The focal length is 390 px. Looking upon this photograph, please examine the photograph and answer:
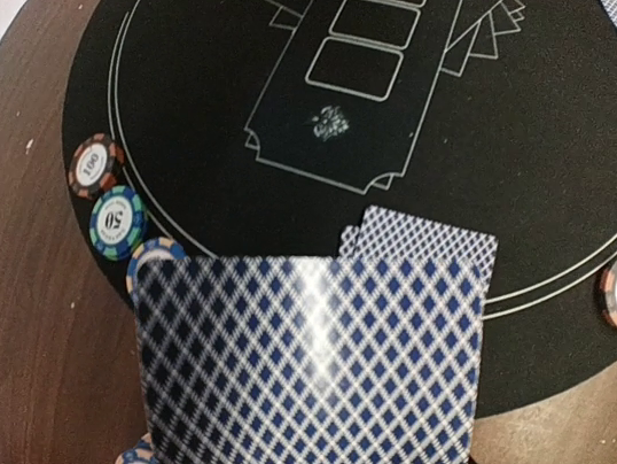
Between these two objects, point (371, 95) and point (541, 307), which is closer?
point (541, 307)

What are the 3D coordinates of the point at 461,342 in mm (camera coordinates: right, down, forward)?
(26, 19, 60)

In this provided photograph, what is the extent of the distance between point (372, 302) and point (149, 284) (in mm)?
36

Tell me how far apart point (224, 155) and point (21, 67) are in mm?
272

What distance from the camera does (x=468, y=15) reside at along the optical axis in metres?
0.187

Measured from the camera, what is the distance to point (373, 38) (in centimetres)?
19.6

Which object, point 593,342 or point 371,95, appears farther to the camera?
point 371,95

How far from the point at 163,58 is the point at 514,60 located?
213mm

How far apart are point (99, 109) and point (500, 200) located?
252 mm

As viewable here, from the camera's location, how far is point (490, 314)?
15.6cm

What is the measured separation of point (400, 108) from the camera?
184mm

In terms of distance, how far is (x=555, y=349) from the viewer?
14.5cm

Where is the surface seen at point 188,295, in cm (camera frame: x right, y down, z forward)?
(-1.9, 1.0, 5.8)

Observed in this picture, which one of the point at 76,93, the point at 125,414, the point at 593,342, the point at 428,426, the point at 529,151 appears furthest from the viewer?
the point at 76,93

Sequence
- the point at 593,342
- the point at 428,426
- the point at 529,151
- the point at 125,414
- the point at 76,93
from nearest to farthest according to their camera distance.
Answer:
the point at 428,426 → the point at 593,342 → the point at 529,151 → the point at 125,414 → the point at 76,93

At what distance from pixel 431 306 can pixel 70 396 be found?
0.237 metres

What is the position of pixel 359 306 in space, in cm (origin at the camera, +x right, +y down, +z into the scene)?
(0.8, 1.2, 6.2)

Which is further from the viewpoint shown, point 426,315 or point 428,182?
point 428,182

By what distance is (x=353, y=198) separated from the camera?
0.180 meters

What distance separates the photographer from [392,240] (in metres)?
0.170

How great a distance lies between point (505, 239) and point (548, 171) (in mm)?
43

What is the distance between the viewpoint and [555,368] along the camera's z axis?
14.3 centimetres

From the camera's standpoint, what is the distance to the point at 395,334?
60mm
